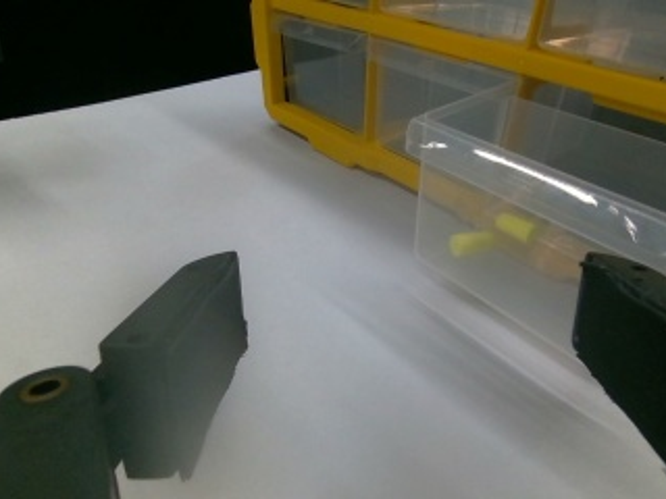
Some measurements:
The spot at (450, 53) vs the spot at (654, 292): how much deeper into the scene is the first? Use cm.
19.0 centimetres
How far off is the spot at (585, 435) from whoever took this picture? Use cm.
18.3 centimetres
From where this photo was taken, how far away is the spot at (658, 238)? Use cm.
13.0 centimetres
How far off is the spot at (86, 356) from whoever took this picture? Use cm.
22.6 centimetres
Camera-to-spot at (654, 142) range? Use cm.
18.5 centimetres
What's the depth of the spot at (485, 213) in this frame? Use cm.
19.0 centimetres
